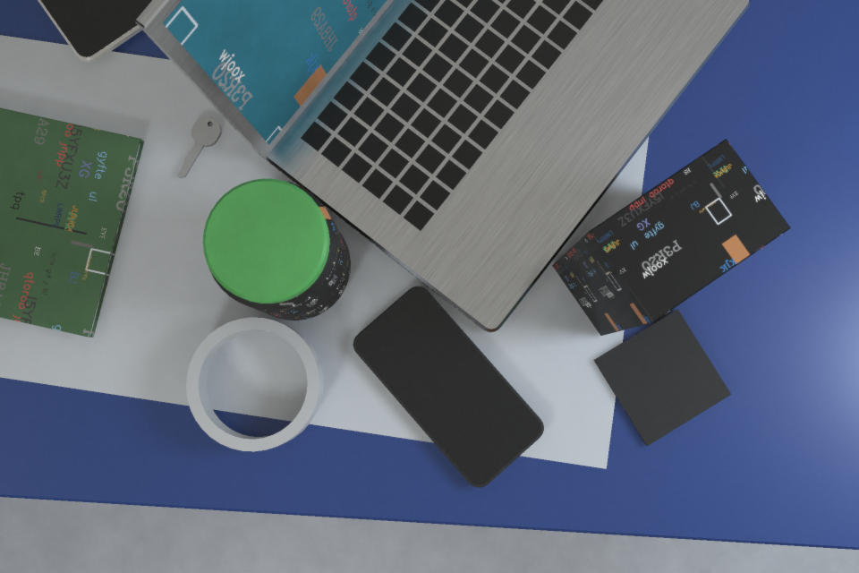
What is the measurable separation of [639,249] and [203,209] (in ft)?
1.077

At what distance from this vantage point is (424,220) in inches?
25.83

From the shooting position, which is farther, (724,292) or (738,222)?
(724,292)

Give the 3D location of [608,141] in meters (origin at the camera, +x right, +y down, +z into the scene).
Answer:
(0.131, -0.106, 0.663)

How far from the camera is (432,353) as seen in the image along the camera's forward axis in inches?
25.64

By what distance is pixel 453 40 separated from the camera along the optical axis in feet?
2.197

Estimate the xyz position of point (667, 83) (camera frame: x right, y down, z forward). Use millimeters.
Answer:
(174, -148, 667)

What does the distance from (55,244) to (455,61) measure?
32.0 cm

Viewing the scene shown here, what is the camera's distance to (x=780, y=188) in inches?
26.49

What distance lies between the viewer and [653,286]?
50.7 centimetres

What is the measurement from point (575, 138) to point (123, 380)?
0.372 metres

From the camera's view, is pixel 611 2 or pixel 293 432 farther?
pixel 611 2

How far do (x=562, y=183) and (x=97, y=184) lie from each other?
1.108ft

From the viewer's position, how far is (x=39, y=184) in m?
0.663

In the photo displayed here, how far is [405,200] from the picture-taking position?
0.658 meters

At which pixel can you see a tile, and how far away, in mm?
(662, 377), 655 mm

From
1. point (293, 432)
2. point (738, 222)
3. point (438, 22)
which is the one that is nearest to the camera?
point (738, 222)

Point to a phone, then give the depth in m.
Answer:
(448, 387), 0.649 m

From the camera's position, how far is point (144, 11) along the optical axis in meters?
0.477
